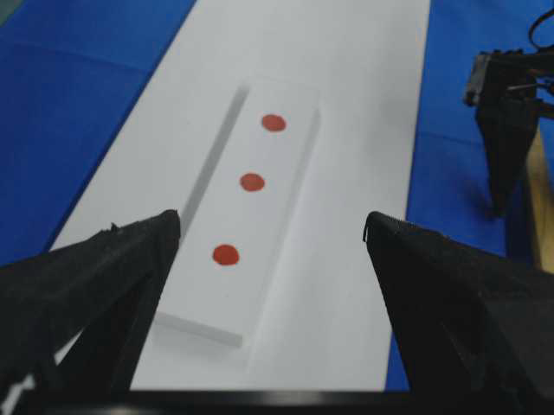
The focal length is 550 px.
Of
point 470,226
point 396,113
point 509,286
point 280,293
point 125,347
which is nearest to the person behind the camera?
point 509,286

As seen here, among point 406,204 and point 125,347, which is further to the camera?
point 406,204

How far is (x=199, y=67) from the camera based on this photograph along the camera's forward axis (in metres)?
0.47

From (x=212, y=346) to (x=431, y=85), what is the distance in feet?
1.01

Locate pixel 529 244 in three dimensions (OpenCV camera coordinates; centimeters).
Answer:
(18.6, 2.8, 39.0)

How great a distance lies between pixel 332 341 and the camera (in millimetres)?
327

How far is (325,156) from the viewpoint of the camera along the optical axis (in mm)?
416

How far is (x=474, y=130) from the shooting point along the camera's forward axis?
45.7 centimetres

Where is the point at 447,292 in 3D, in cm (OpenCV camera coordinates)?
(3.4, 1.7, 10.4)

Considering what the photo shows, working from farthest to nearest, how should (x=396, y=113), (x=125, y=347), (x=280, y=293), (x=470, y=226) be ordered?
(x=396, y=113)
(x=470, y=226)
(x=280, y=293)
(x=125, y=347)

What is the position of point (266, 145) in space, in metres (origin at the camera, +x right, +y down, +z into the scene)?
(-0.001, -0.043, 0.394)

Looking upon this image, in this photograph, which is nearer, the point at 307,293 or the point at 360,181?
the point at 307,293

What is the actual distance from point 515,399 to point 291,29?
46.9cm

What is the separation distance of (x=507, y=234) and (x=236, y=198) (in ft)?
0.64

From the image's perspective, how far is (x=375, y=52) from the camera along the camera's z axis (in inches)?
19.71

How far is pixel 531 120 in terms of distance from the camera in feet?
1.21

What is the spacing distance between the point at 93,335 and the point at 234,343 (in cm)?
19.0

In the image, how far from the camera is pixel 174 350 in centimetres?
31.4

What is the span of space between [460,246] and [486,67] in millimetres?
290

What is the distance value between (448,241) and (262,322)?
21.5 centimetres

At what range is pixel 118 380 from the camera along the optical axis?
124mm

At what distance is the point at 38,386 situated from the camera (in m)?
0.09

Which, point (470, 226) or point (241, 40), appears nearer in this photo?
point (470, 226)
